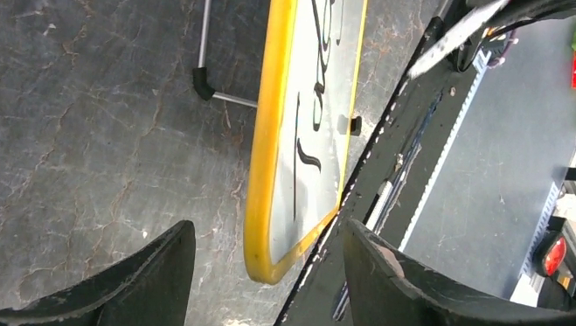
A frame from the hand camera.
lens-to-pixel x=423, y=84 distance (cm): 47
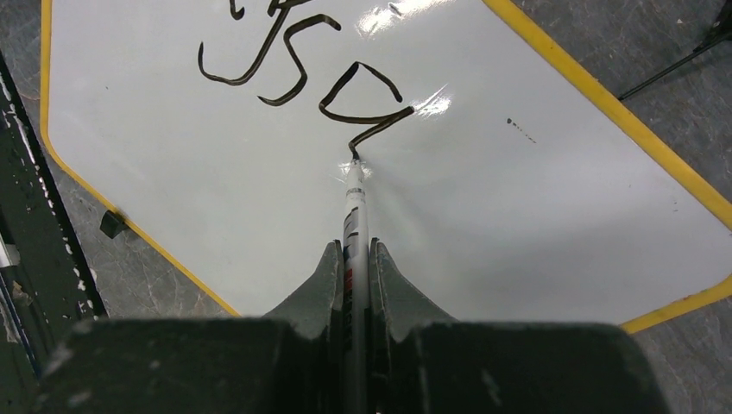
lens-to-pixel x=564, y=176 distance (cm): 15
